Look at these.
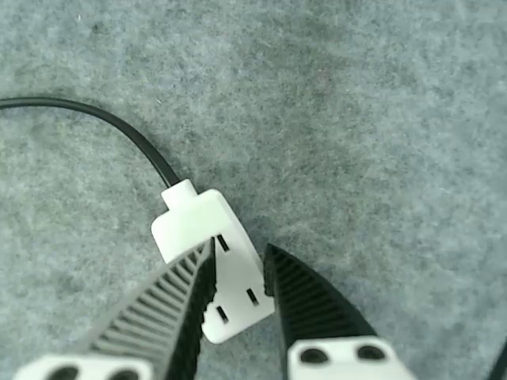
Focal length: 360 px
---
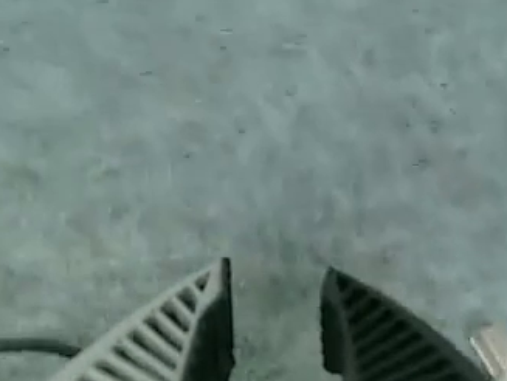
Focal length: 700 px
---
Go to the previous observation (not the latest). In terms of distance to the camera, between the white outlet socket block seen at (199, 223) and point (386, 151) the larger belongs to point (386, 151).
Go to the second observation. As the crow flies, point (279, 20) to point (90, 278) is 0.146 metres.
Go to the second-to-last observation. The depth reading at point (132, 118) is 0.135 metres.
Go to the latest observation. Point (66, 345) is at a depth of 0.217 metres.
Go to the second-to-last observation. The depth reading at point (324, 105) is 0.147 metres.
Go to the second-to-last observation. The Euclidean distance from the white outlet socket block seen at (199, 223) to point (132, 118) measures 0.047 metres.
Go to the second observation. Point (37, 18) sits 0.298 metres from the camera.
